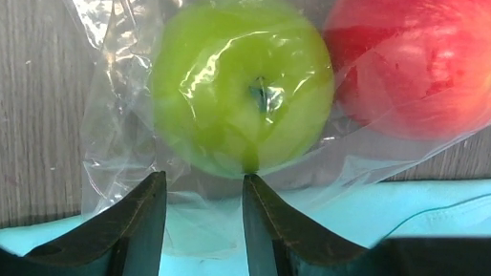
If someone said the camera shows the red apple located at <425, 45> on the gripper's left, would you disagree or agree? disagree
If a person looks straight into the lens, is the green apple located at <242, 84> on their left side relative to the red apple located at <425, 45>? no
